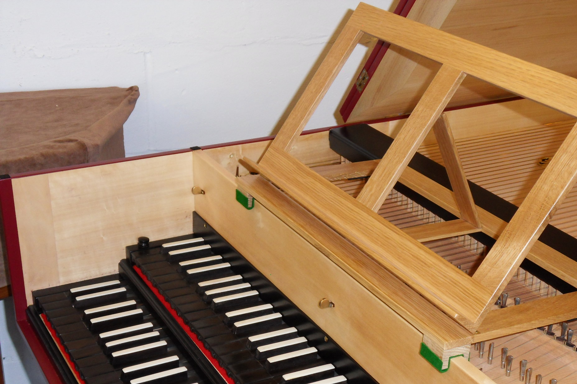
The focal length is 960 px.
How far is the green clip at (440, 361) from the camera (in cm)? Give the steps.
Edges: (419, 353), (469, 357)
Actual size ~ 4.8 cm
Size in the image = sqrt((469 - 419)**2 + (357 - 353)**2) = 50 px
Distance from the camera = focal length * actual size / size in the image = 960 * 4.8 / 50 = 92.2 cm
